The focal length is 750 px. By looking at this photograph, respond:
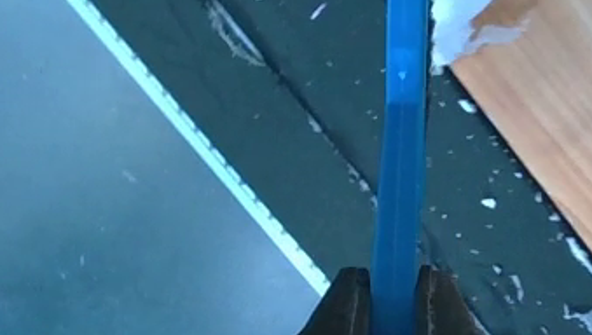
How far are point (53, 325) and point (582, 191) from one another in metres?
0.349

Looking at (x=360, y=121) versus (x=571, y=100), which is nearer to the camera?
(x=571, y=100)

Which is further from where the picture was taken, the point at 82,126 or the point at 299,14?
the point at 82,126

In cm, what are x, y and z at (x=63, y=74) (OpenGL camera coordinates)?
(-11.2, 4.6, -38.7)

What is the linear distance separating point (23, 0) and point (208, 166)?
118 mm

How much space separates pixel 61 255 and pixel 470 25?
0.289 m

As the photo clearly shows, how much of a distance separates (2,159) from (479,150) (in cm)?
27.5

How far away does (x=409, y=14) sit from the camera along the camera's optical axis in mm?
148

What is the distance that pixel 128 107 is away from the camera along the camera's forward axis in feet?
1.239

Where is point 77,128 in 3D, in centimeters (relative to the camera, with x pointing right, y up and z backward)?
(-11.0, 2.0, -40.2)

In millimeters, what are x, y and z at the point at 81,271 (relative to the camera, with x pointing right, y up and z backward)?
(-124, -61, -456)

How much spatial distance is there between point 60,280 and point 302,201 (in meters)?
0.193

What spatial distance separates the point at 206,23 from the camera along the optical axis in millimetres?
331

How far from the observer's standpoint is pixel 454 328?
0.339 ft

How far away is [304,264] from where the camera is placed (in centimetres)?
37.1

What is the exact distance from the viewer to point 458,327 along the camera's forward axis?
0.340 feet

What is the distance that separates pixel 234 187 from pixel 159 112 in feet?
0.165

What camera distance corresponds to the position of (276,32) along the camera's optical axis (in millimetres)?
319

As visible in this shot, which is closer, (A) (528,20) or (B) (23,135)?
(A) (528,20)

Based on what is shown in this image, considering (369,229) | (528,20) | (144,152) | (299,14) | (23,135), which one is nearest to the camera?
(528,20)

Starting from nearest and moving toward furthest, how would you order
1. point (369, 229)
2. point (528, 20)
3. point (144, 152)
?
point (528, 20) < point (369, 229) < point (144, 152)

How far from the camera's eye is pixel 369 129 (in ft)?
1.046

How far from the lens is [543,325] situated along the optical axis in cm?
32.1
